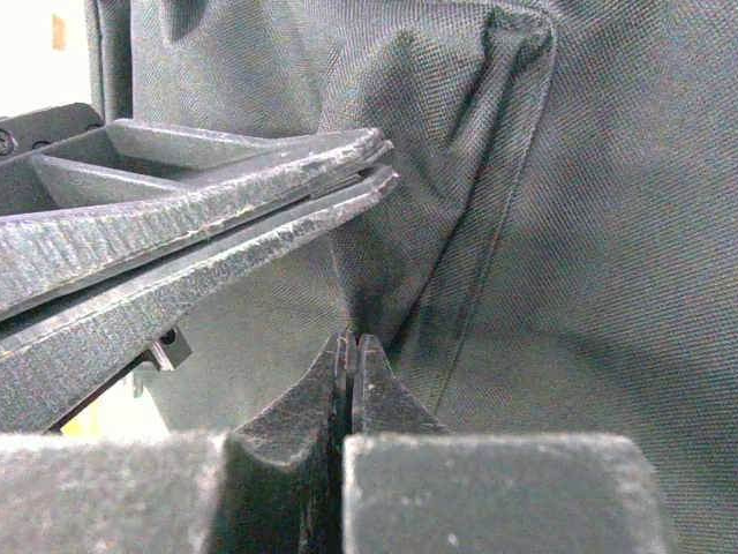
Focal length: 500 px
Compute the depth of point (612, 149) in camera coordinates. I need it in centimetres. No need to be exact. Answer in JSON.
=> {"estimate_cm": 12}
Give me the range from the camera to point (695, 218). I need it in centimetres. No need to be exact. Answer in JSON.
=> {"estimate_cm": 11}
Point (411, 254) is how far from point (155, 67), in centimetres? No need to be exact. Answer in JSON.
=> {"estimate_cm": 14}
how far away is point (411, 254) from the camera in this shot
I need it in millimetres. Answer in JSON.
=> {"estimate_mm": 153}
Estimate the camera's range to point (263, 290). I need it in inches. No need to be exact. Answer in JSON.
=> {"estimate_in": 8}
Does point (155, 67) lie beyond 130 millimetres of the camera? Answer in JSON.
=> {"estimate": true}
